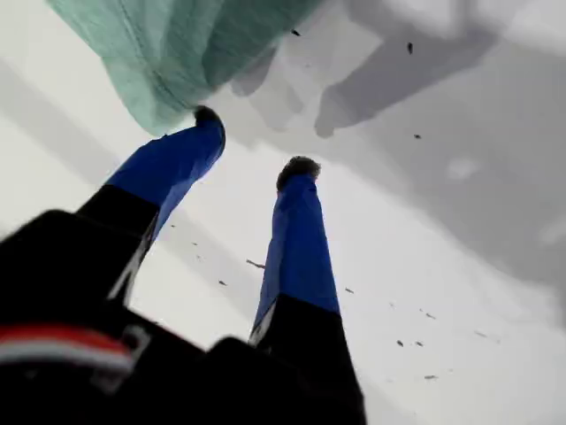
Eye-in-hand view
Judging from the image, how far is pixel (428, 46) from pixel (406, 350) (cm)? 15.1
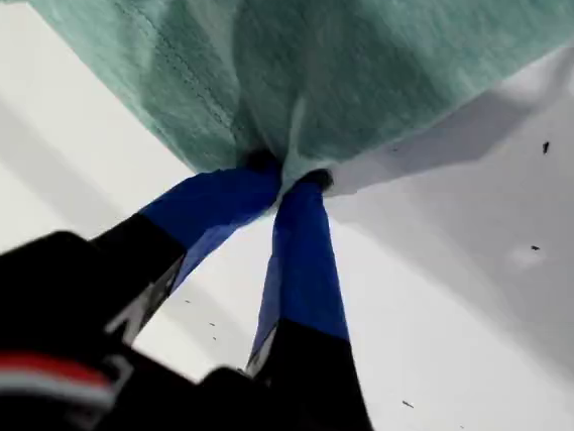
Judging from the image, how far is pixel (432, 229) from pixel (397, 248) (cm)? 1.4
